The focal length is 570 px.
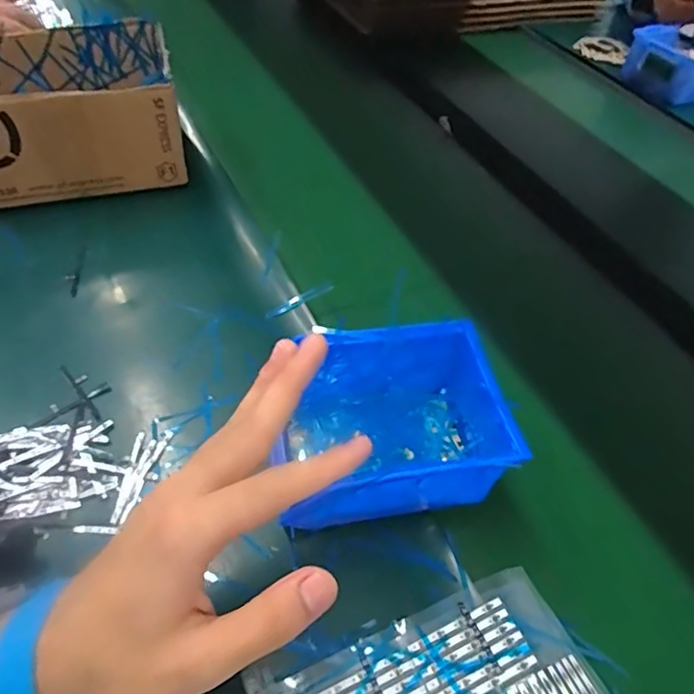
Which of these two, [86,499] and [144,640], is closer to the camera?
[144,640]

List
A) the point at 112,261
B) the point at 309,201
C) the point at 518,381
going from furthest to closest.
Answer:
the point at 309,201
the point at 518,381
the point at 112,261

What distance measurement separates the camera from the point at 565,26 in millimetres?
1048

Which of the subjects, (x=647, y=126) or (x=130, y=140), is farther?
(x=647, y=126)

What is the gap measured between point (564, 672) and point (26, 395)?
38.5 centimetres

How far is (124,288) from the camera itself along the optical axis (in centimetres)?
48.3

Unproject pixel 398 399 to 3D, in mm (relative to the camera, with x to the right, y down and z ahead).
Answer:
(36, 37, 394)

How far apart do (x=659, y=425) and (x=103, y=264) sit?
52.2 cm

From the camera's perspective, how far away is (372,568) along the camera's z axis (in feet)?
1.107

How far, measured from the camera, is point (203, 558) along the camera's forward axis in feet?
0.735

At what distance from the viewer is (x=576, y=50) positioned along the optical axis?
0.938 meters

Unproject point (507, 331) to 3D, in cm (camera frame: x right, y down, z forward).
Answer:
(18.4, -1.7, 65.2)

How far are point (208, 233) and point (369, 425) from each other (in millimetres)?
264

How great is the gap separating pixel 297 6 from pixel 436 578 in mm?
1135

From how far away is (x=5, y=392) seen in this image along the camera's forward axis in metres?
0.406

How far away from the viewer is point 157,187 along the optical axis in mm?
556

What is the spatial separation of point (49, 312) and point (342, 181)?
0.462 m

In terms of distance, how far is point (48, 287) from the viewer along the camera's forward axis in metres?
0.474

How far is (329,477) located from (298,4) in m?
1.130

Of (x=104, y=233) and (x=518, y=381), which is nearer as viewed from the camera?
(x=104, y=233)

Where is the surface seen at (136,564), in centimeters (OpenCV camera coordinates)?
(-8.2, 8.5, 22.1)

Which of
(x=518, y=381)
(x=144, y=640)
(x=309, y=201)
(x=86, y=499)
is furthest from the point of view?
(x=309, y=201)

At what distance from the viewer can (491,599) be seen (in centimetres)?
32.7
